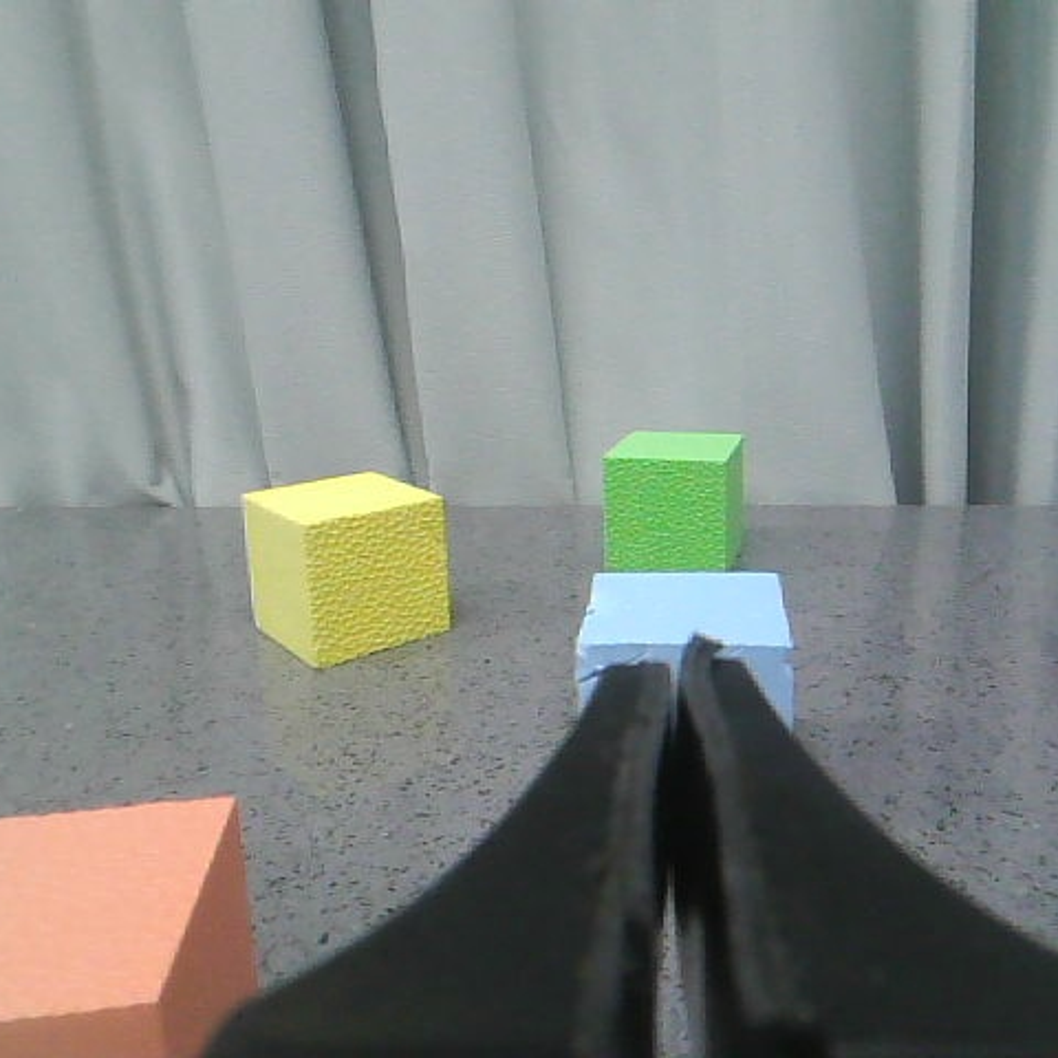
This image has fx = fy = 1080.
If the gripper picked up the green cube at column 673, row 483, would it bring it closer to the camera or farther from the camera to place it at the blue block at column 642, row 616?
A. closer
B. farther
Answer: A
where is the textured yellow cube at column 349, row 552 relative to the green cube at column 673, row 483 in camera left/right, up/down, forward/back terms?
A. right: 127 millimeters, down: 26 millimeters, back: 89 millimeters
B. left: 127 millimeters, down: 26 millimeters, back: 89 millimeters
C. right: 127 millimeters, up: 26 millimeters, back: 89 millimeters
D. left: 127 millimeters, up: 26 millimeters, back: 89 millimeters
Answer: B
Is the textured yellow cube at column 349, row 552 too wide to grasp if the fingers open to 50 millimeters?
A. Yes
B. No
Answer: A
